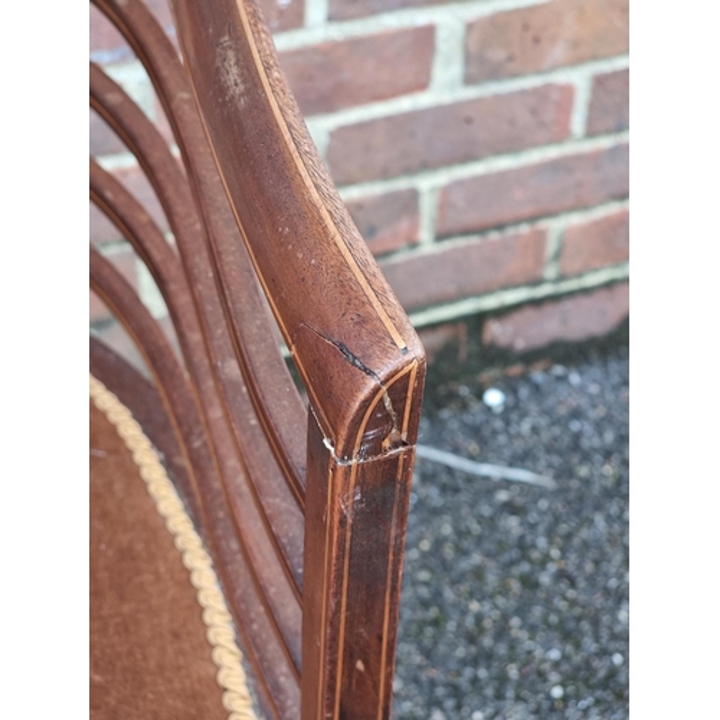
Estimate the physical length of the red brick at [450, 134] from the picture. Report lengths in m.
Answer: 0.20
Can you estimate how far the red brick at [450, 134] is from the small twig on gravel at [484, 468] (m)?
Answer: 0.29
